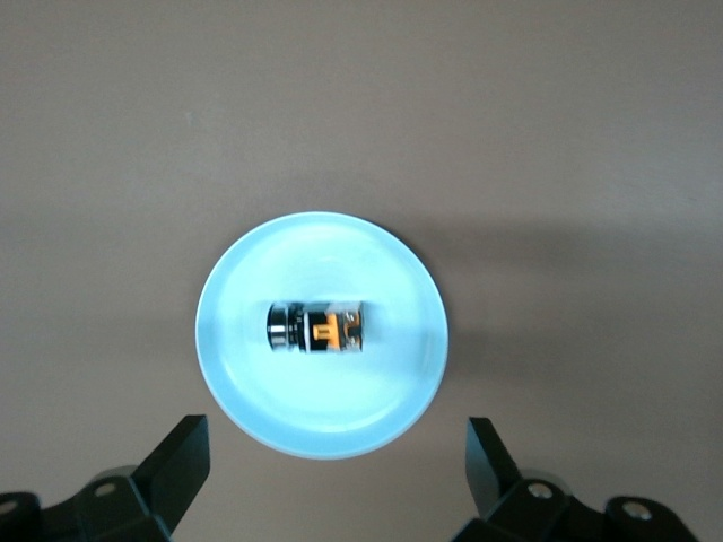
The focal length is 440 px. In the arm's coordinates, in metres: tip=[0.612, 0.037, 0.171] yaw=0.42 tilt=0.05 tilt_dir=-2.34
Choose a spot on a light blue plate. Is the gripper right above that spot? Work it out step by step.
Light blue plate: pixel (324, 405)
Where the gripper would land: (360, 343)
Offset right in the image ~ -0.031 m
Offset up in the image ~ -0.058 m
Image right, in the arm's axes = (cos(yaw), sin(yaw)) = (cos(0.42), sin(0.42)) = (0.913, 0.408)
Image up, in the arm's axes = (-sin(yaw), cos(yaw)) = (-0.408, 0.913)
Move = offset right * image right + offset up * image up = -0.031 * (0.913, 0.408) + (-0.058) * (-0.408, 0.913) = (-0.005, -0.066) m
Goal = tip + move = (0.612, 0.037) + (-0.005, -0.066) = (0.607, -0.029) m
Distance to move = sqrt((-0.005)**2 + (-0.066)**2) = 0.066 m
Lined up (within 0.02 m)? 0.066 >= 0.02, so no
